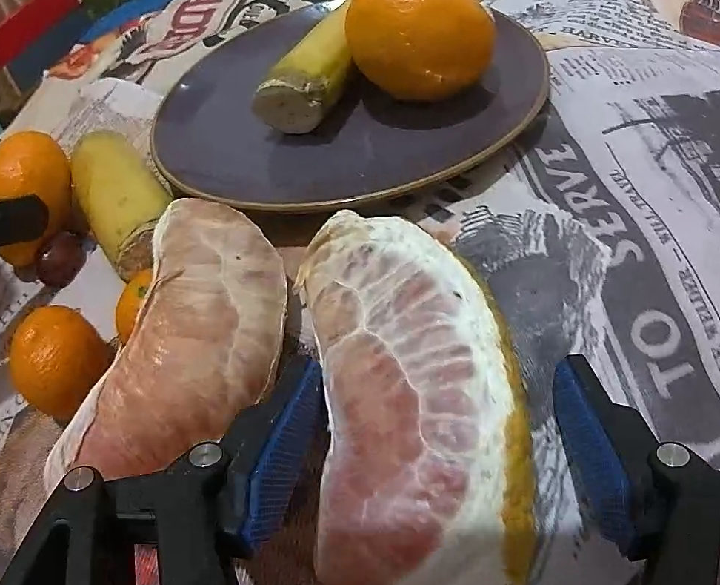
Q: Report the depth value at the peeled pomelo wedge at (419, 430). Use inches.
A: 3.6 in
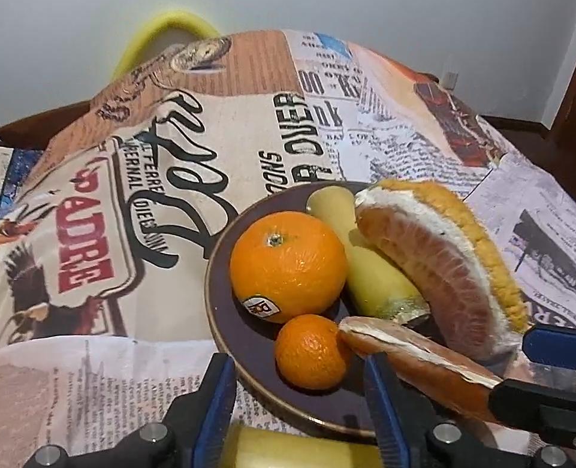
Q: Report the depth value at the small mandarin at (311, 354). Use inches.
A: 6.2 in
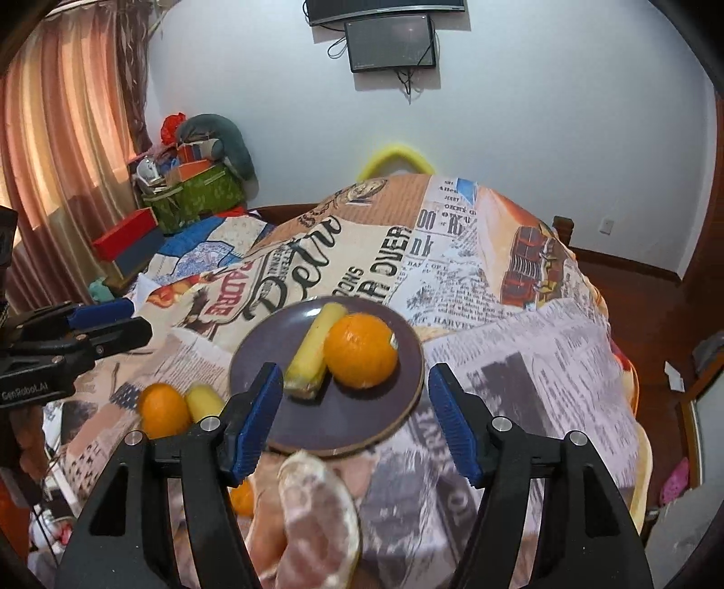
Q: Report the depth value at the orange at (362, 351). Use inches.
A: 8.9 in
